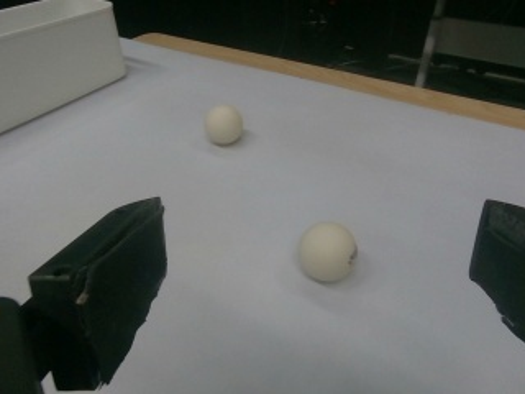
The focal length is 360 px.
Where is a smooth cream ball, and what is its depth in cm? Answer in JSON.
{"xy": [327, 243], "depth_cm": 23.0}
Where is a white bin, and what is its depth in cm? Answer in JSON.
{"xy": [25, 56], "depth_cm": 38.4}
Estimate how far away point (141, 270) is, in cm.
7.2
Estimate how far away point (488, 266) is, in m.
0.084
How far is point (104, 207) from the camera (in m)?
0.305
